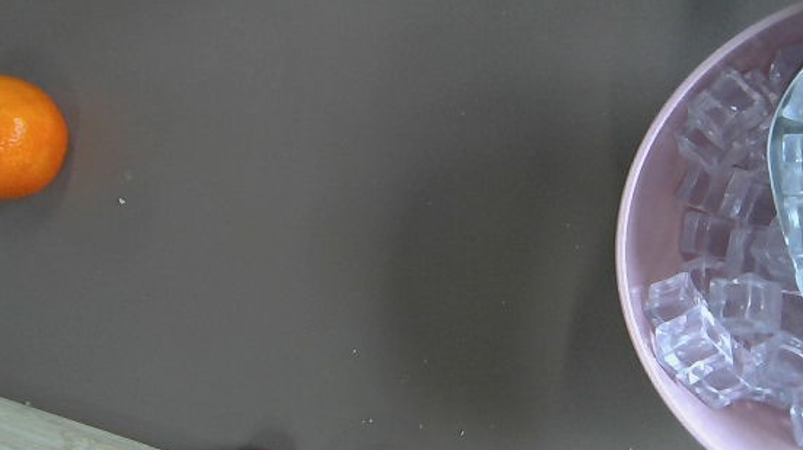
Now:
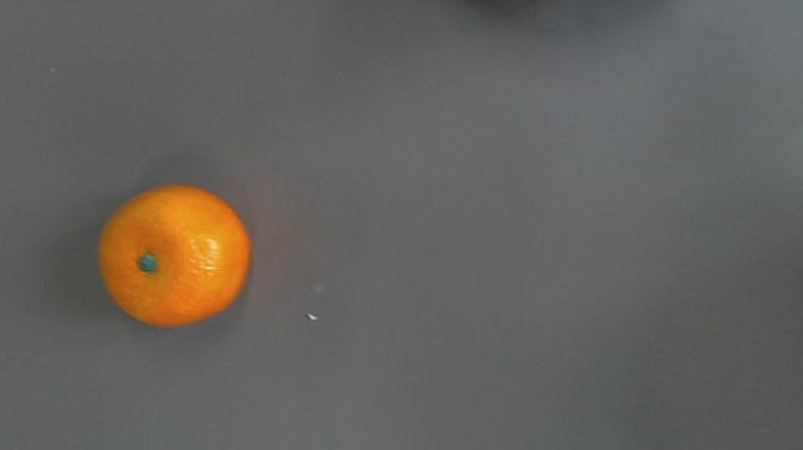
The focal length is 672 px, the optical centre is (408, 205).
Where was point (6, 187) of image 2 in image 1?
out of view
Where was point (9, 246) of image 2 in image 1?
out of view
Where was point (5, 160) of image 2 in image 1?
out of view
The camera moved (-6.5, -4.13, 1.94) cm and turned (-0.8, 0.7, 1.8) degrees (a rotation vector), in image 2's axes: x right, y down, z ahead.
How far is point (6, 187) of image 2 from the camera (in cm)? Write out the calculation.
In image 1: out of view, so can't triangulate
Depth by eye ≈ 41.0 cm
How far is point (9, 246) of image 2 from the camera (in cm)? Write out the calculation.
In image 1: out of view, so can't triangulate
Depth by eye ≈ 40.9 cm
